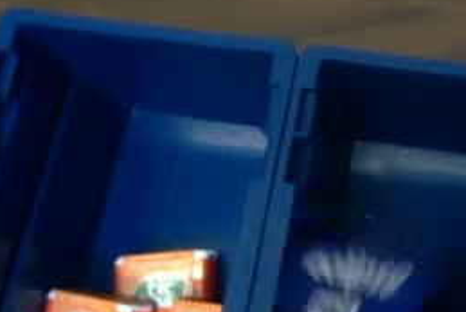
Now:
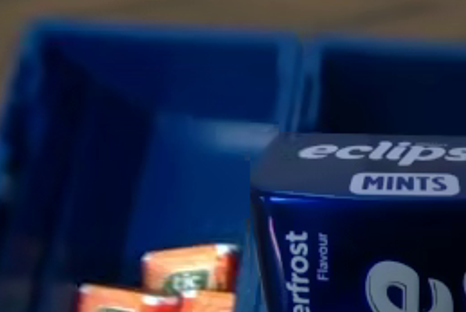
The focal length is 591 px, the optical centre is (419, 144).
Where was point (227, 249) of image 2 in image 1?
[205, 255]
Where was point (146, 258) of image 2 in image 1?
[119, 262]
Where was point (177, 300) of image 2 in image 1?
[152, 309]
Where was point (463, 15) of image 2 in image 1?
[455, 24]
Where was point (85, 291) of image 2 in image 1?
[54, 297]
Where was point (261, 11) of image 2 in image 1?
[248, 7]
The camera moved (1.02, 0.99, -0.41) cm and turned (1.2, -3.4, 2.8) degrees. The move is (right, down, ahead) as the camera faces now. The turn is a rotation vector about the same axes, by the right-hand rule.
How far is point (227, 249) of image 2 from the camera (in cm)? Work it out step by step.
Same point in image 1: (205, 255)
Lens distortion: small
Corrected for the turn = (205, 255) rotated by (-1.2, 3.4, -2.8) degrees = (249, 275)
Shift in y = 275 - 249 = 26 px
Pixels from centre = 275 - 144 = 131 px
Depth = (focal length * move down - pixels from centre * move ahead) / shift = (591 * 0.99 - 131 * (-0.41)) / 26 = (585.09 - (-53.71)) / 26 = 638.8 / 26 = 24.6 cm
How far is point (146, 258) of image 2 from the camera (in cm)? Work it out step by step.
Same point in image 1: (119, 262)
Lens distortion: small
Corrected for the turn = (119, 262) rotated by (-1.2, 3.4, -2.8) degrees = (167, 285)
Shift in y = 285 - 258 = 27 px
Pixels from centre = 285 - 144 = 141 px
Depth = (focal length * move down - pixels from centre * move ahead) / shift = (591 * 0.99 - 141 * (-0.41)) / 27 = (585.09 - (-57.81)) / 27 = 642.9 / 27 = 23.8 cm
